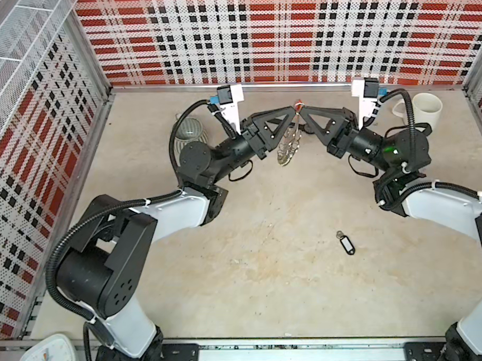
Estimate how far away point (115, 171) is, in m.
1.06
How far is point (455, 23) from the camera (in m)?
1.12
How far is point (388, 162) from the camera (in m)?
0.68
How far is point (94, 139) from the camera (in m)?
1.16
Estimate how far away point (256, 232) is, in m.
0.93
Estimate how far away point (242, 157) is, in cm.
71.3
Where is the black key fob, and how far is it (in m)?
(344, 240), 0.909 m
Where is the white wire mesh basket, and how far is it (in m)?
(44, 9), 0.822 m
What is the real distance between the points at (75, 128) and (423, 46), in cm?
106.8
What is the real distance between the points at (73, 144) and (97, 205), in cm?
70.4
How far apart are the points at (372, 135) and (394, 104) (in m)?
0.46
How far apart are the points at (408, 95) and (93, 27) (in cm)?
91.7
